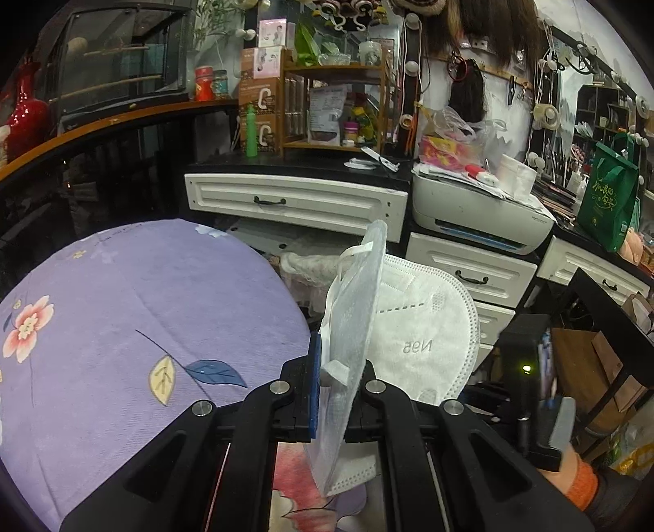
Would you say the printer seen at [474, 213] or the purple floral tablecloth seen at [143, 311] is farther from the camera? The printer.
What is the direct line distance between the point at [294, 245] and the printer seen at [474, 213]? 60.2 cm.
how about the point at [387, 363], is it farther than 20 cm from the camera
Yes or no? No.
Depth to the point at [403, 306], please. 12.7 cm.
How far is the point at [136, 198] from where the picture was taken? 117.2 cm.
What distance is there between the point at [136, 198] and the purple floral tablecloth seen at [143, 311]? 144.8 cm.
